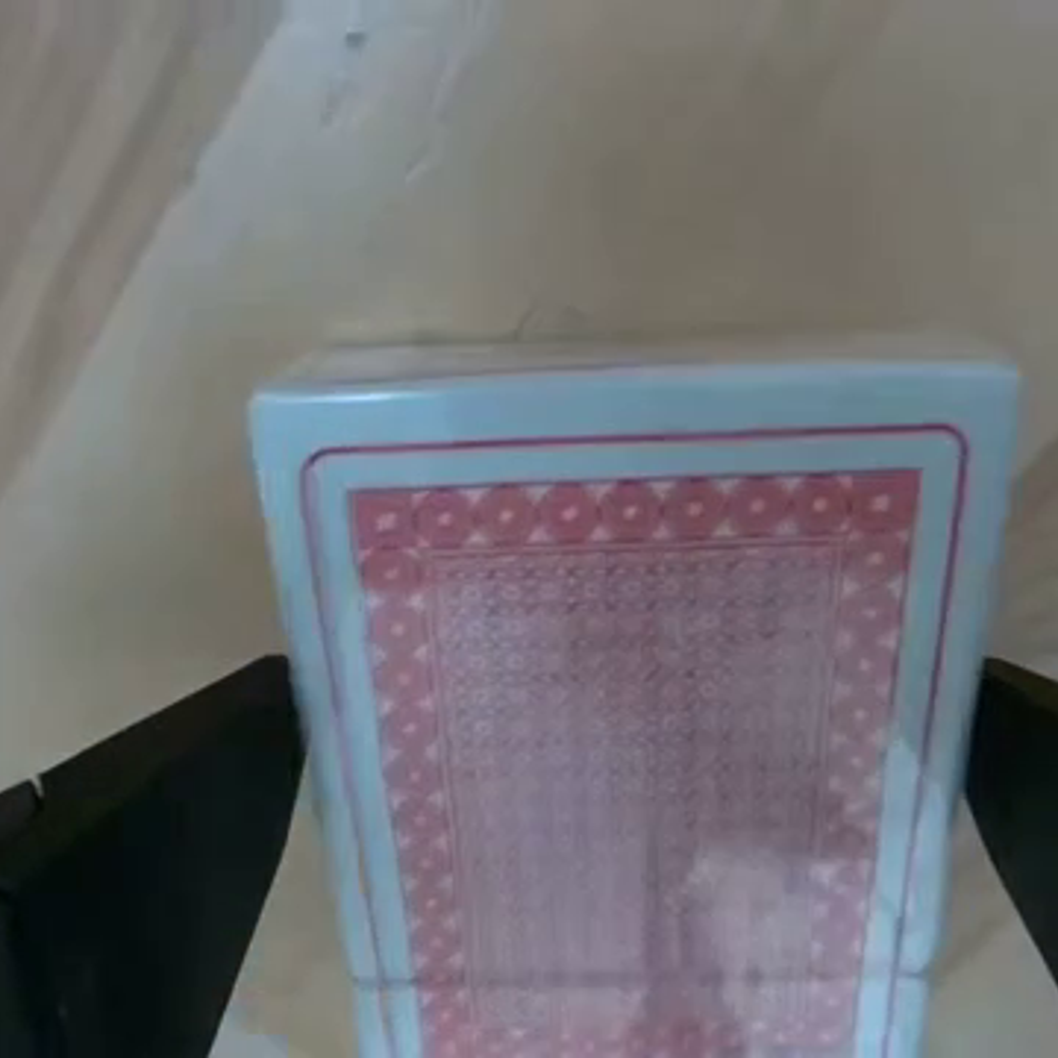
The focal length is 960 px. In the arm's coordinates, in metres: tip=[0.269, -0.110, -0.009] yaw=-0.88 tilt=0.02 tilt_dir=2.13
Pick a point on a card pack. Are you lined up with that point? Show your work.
Card pack: pixel (633, 706)
Where the gripper would land: (640, 704)
Error right in the picture ≈ -0.002 m
Error up in the picture ≈ 0.008 m
Picture right, in the arm's axes = (cos(yaw), sin(yaw)) = (cos(-0.88), sin(-0.88)) = (0.637, -0.771)
Picture up, in the arm's axes = (-sin(yaw), cos(yaw)) = (0.771, 0.637)
Move = error right × picture right + error up × picture up = -0.002 × (0.637, -0.771) + 0.008 × (0.771, 0.637) = (0.005, 0.007) m
New position = tip + move = (0.269, -0.110) + (0.005, 0.007) = (0.274, -0.103) m
Length of the move = √(0.005² + 0.007²) = 0.009 m
Lined up (within 0.02 m)? 0.009 < 0.02, so yes
